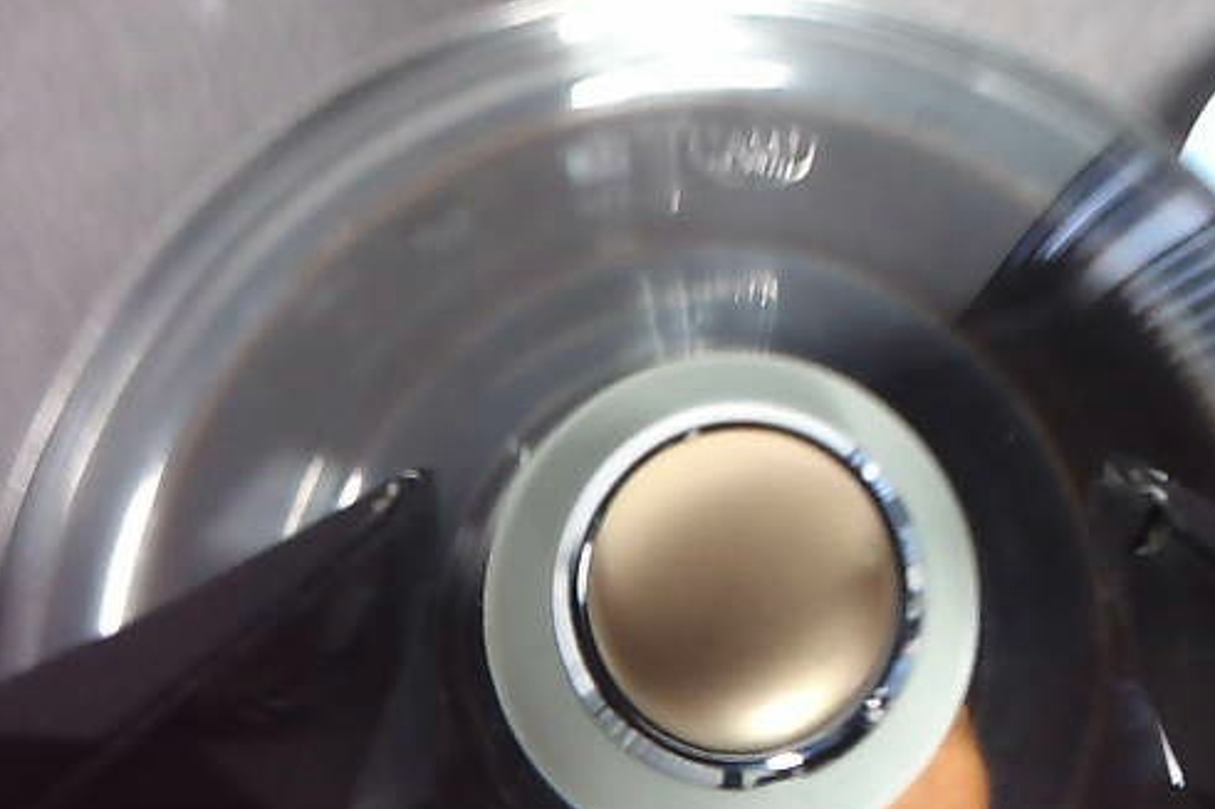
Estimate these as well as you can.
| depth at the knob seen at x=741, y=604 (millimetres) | 140 |
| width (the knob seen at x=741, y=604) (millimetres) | 39 |
